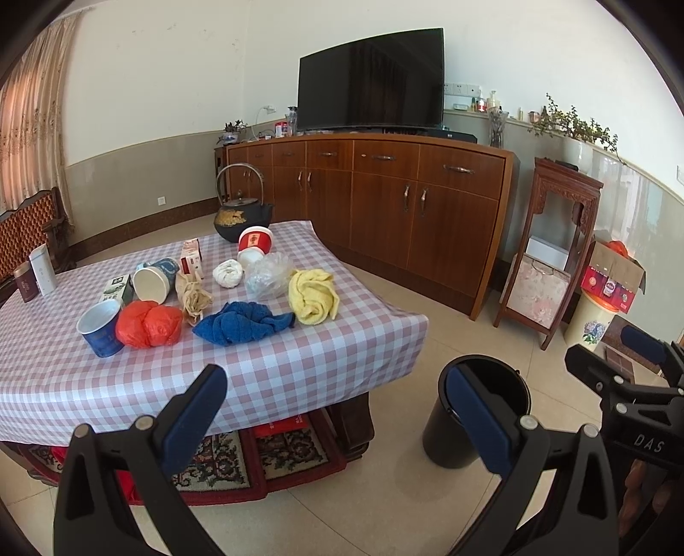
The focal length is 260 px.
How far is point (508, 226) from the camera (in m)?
1.114
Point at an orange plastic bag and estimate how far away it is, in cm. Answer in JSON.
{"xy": [148, 323], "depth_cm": 26.6}
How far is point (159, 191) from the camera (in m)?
2.153
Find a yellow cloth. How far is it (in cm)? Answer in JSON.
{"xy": [312, 295], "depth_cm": 33.3}
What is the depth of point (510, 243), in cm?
120.0
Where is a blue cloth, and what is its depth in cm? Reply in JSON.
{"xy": [244, 327], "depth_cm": 28.6}
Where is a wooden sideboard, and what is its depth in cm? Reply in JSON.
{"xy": [385, 205], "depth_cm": 122.8}
